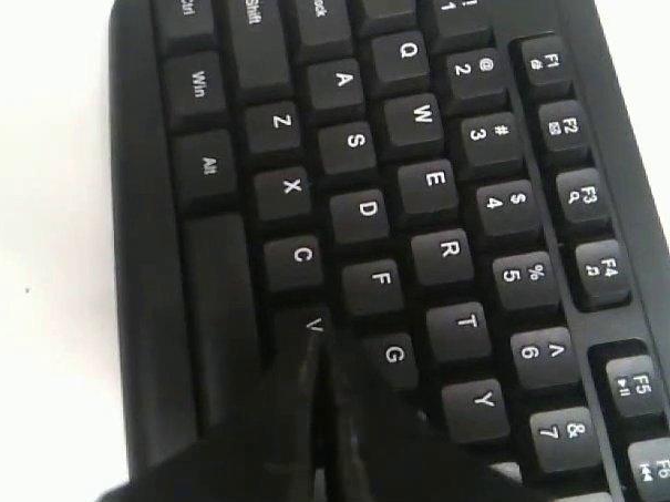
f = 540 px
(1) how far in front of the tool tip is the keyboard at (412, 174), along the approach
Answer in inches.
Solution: 1.7 inches
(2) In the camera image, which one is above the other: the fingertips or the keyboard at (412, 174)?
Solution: the keyboard at (412, 174)
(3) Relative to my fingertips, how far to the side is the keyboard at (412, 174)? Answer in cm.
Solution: right: 2.5 centimeters
